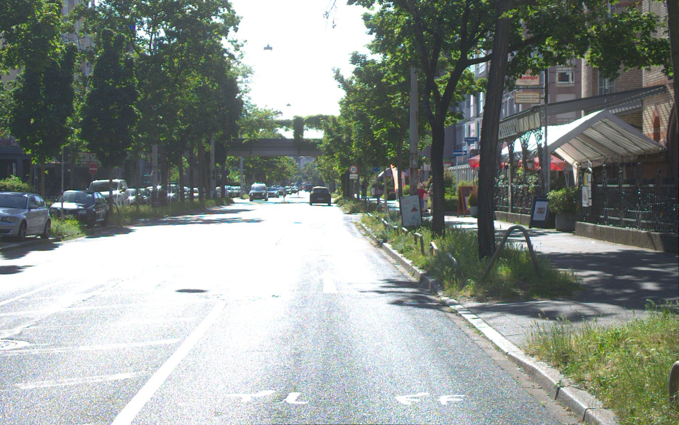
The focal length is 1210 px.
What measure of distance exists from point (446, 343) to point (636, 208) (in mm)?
15917

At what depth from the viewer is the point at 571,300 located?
16390 mm

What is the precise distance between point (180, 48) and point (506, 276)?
2168 inches

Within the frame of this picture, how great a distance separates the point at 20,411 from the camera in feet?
26.9

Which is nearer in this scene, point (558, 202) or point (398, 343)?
point (398, 343)

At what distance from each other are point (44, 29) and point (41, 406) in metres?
25.1

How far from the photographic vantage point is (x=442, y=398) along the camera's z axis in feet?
30.0

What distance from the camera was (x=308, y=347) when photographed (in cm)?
1181

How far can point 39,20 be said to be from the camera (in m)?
30.9

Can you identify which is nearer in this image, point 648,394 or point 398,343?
point 648,394

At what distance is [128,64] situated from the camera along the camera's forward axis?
53297mm

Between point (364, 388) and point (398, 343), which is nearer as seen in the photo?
point (364, 388)

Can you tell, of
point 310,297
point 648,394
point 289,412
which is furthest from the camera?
point 310,297

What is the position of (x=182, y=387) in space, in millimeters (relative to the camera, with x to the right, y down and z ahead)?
(-1188, 1370, 9319)

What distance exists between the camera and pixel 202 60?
69728 mm

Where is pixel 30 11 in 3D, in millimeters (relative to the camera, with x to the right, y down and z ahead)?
(-7773, -4937, 30678)

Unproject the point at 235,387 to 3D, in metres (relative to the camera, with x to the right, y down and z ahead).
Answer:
(-0.79, 1.38, 9.39)

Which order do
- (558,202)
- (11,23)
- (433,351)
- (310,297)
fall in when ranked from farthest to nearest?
1. (558,202)
2. (11,23)
3. (310,297)
4. (433,351)

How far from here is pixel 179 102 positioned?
2840 inches

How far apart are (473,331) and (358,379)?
154 inches

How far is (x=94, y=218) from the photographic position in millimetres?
45870

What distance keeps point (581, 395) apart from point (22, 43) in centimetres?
2519

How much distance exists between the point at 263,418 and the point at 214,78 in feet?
213
